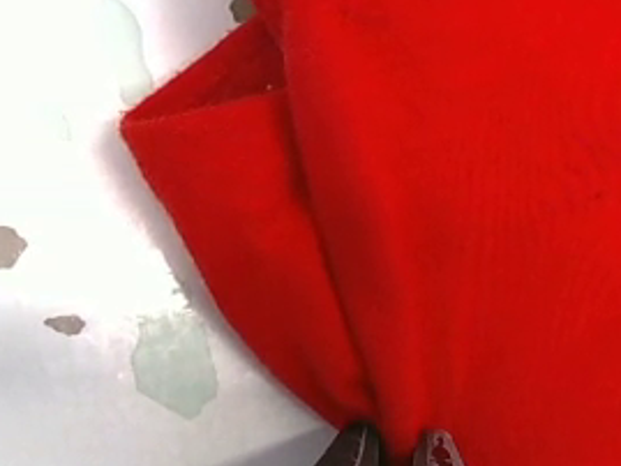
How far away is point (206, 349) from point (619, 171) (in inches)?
3.27

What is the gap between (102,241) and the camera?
142 millimetres

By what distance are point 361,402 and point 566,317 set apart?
0.042 metres

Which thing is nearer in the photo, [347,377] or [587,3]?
[347,377]

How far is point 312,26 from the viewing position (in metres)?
0.147

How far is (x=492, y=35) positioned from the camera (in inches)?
6.40

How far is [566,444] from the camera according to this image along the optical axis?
0.155 m

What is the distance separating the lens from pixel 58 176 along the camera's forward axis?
0.463ft

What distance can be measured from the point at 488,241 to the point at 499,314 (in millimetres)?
13

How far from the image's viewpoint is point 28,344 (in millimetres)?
137

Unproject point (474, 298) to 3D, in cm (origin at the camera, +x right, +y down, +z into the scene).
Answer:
(2.8, 1.1, 15.2)

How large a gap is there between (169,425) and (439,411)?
0.043 metres

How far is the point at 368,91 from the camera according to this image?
0.151 m

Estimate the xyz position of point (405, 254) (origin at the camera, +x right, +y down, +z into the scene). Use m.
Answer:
(0.015, 0.004, 0.145)

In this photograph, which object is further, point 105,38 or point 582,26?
point 582,26

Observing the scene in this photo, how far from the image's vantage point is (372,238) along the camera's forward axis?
0.141 meters

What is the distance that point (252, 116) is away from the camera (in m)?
0.142

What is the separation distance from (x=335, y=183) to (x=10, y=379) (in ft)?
0.182

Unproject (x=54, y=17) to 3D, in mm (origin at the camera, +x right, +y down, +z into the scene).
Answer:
(-38, -32, 144)
